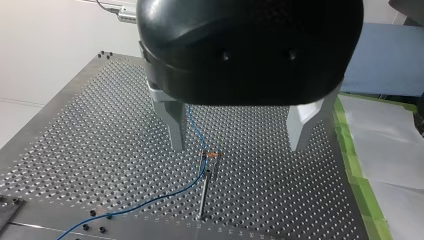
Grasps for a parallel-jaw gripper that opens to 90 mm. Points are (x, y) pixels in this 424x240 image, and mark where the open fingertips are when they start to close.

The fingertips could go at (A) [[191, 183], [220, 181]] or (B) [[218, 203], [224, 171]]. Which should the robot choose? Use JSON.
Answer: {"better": "A", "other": "misses"}

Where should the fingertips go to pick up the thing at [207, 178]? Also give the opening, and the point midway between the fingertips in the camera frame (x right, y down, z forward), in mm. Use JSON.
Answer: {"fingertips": [[197, 182], [215, 184]], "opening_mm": 33, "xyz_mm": [-17, 99, 556]}

